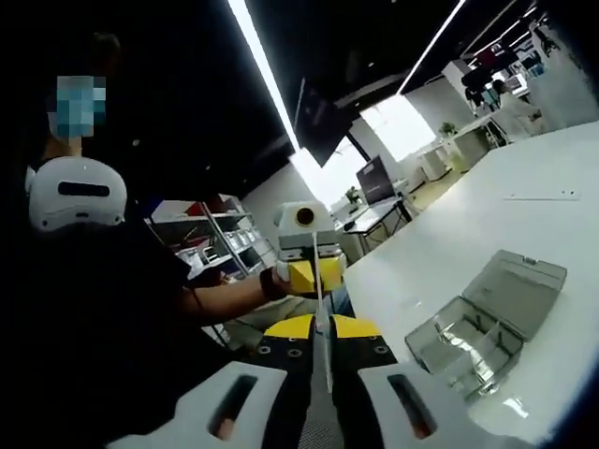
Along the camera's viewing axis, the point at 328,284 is 191 mm out.
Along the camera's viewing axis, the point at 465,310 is 235 mm out.
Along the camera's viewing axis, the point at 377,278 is 617 mm out.
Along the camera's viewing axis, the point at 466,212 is 533 mm out.
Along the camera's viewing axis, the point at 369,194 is 1176 mm out.
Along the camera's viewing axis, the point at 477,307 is 200 mm out.
